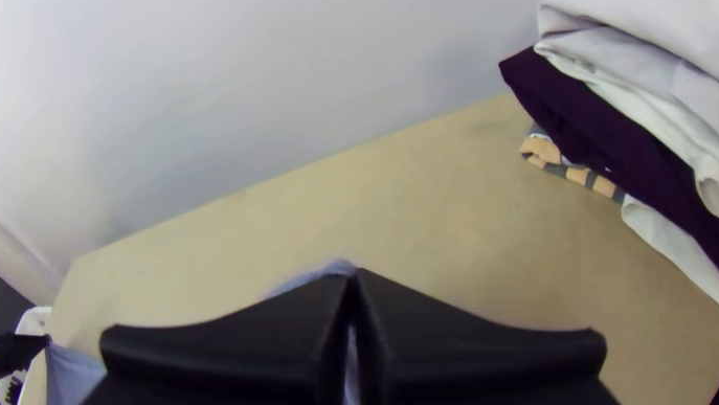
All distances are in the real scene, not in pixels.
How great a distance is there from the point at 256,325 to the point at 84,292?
68.9 centimetres

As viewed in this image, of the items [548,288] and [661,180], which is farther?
[548,288]

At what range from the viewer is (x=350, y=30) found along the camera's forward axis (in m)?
0.37

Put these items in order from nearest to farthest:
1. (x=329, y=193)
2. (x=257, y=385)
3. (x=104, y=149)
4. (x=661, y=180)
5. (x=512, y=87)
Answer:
(x=257, y=385) < (x=661, y=180) < (x=512, y=87) < (x=329, y=193) < (x=104, y=149)

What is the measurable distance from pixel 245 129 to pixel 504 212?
14.56 inches

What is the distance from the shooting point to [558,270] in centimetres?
19.4

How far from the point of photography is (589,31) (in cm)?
15.8

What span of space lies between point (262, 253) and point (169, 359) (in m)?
0.31

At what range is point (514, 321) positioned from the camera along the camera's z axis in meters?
0.19

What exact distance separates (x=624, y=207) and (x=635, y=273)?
1.71 inches

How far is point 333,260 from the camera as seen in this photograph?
0.29m

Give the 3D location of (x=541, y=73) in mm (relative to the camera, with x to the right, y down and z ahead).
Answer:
(118, -82, 200)

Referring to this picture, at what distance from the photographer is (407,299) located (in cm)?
7.2

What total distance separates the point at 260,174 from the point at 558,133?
431 mm

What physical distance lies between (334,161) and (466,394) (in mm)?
353

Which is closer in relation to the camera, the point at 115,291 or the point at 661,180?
the point at 661,180

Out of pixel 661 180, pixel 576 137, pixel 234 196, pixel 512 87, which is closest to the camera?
pixel 661 180

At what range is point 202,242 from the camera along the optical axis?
1.334 ft

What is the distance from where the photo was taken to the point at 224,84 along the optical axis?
1.400 ft

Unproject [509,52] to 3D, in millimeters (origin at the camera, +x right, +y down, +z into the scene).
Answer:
(178, -175, 373)

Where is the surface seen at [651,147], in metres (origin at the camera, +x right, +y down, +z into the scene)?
(0.160, -0.028, 0.147)

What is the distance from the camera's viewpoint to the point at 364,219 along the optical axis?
305 millimetres

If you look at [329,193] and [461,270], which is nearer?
[461,270]
